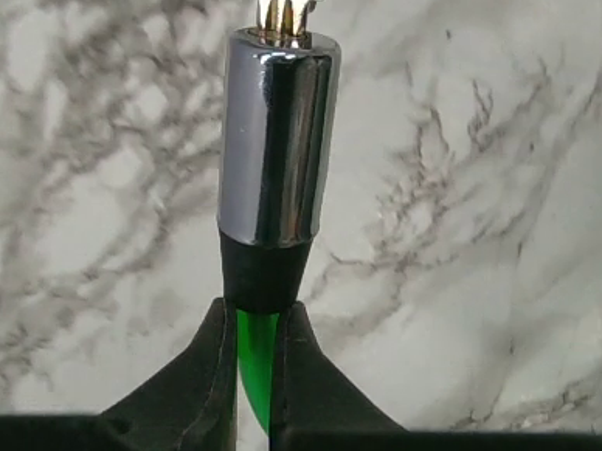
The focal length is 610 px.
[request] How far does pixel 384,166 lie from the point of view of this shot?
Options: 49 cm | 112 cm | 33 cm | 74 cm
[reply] 33 cm
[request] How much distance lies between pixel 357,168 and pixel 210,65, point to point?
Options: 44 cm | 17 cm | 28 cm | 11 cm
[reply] 11 cm
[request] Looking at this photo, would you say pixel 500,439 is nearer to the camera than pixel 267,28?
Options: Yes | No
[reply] Yes
